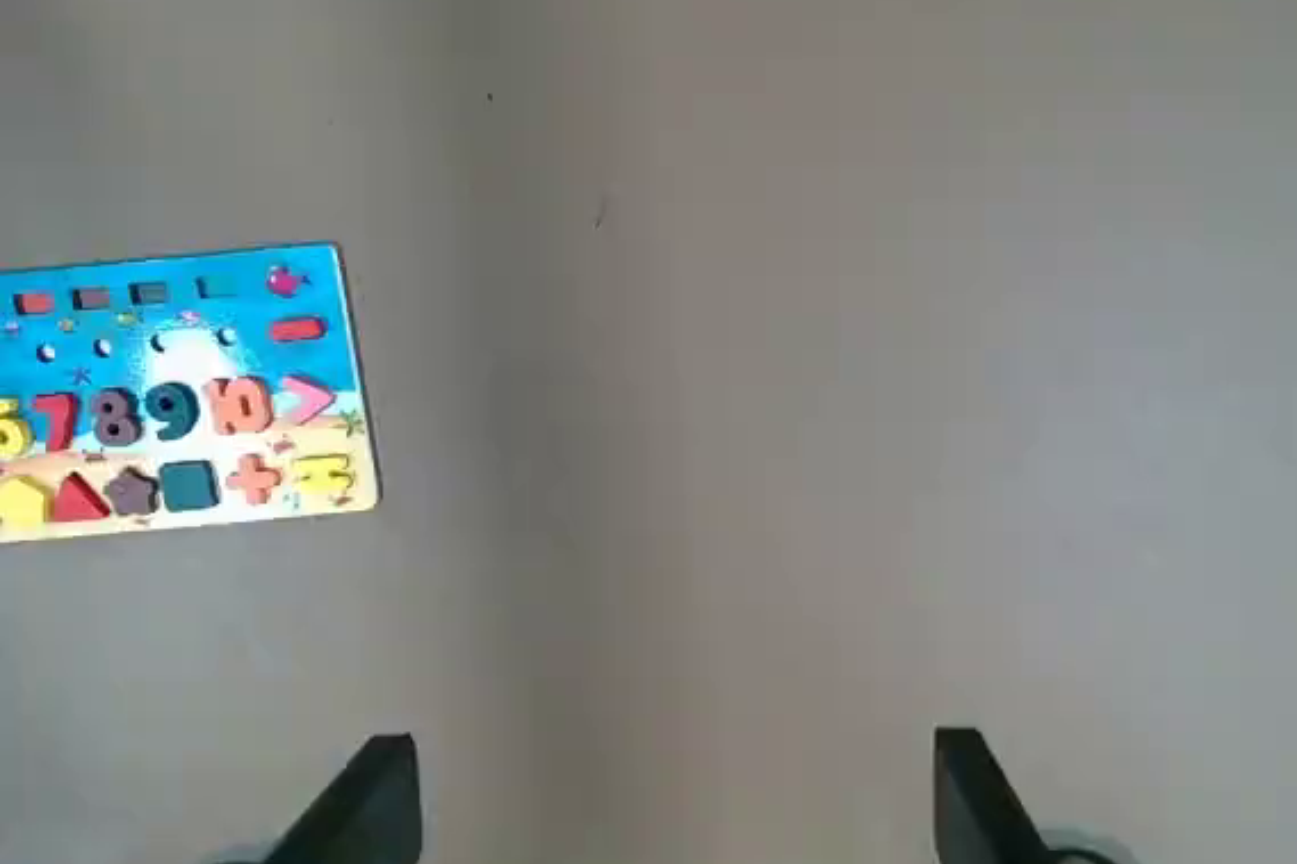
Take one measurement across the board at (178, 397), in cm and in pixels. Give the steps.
Physical span: about 18.1 cm
Endpoints: (167, 258), (190, 526)
Span in pixels = sqrt((190 - 167)^2 + (526 - 258)^2) = 269 px
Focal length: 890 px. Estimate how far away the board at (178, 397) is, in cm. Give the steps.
Distance = focal length * physical span / span in pixels = 890 * 18.1 / 269 = 59.9 cm
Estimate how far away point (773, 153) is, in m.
0.56
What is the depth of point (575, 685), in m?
0.63
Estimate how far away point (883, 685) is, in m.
0.62
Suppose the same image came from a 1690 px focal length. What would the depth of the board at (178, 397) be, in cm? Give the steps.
Distance = focal length * physical span / span in pixels = 1690 * 18.1 / 269 = 113.7 cm
